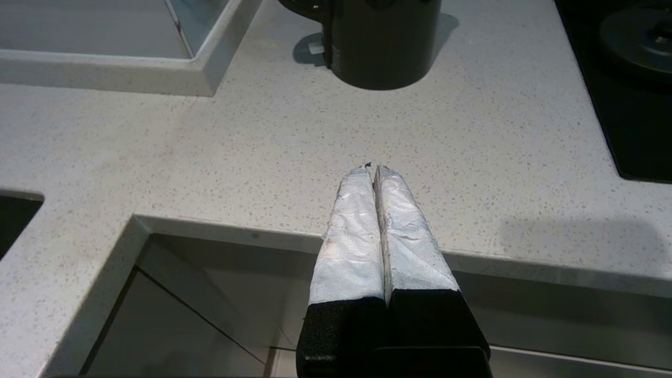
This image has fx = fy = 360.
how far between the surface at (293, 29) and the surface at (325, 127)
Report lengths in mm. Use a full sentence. The actual distance between the surface at (293, 29) and the surface at (325, 127) is close to 215 millimeters.
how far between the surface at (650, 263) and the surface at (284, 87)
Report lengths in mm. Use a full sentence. The actual distance between the surface at (650, 263) and the surface at (284, 87) is close to 423 millimeters.
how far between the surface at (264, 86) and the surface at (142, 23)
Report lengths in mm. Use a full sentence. The actual distance between the surface at (264, 86) and the surface at (142, 23) is close to 148 millimeters.
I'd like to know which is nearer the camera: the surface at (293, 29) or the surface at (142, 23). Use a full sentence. Between the surface at (293, 29) and the surface at (142, 23), the one closer to the camera is the surface at (142, 23).
